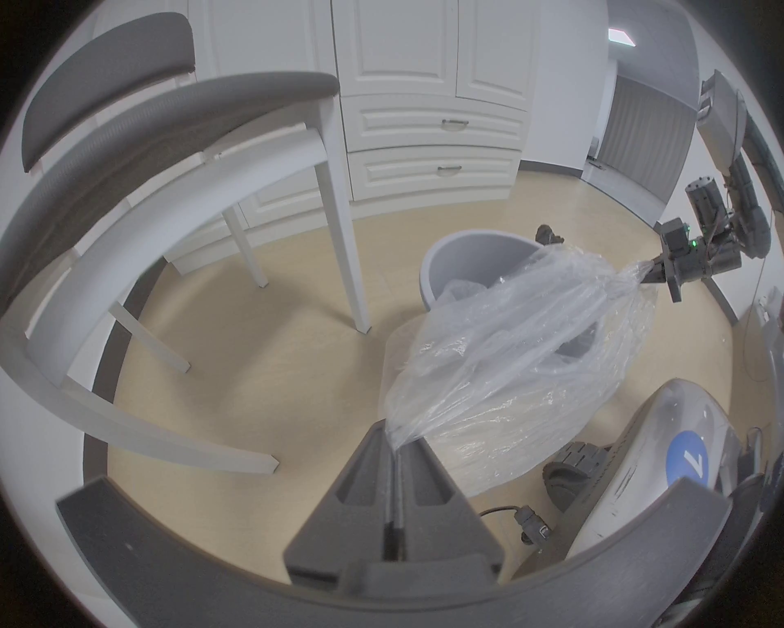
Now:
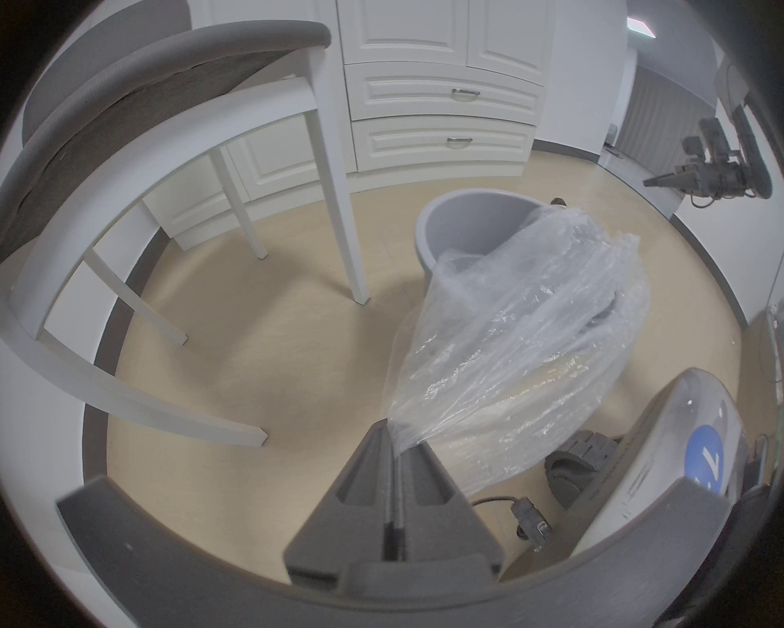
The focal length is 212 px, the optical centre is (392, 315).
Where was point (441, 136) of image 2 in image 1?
[432, 165]
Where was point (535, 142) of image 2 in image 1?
[521, 163]
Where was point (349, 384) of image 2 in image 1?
[356, 411]
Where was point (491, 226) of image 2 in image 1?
[485, 262]
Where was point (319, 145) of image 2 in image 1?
[329, 192]
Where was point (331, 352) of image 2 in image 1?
[337, 380]
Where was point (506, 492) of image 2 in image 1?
[509, 502]
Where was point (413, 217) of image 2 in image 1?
[408, 245]
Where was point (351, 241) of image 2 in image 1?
[356, 278]
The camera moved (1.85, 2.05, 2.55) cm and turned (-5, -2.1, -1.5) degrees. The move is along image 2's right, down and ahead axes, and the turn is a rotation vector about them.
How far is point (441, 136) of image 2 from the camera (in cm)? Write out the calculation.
Match in image 1: (432, 165)
Lens distortion: too large to triangulate
Depth ≈ 62.2 cm
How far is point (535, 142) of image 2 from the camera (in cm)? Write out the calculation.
Match in image 1: (521, 163)
Lens distortion: too large to triangulate
Depth ≈ 114.4 cm
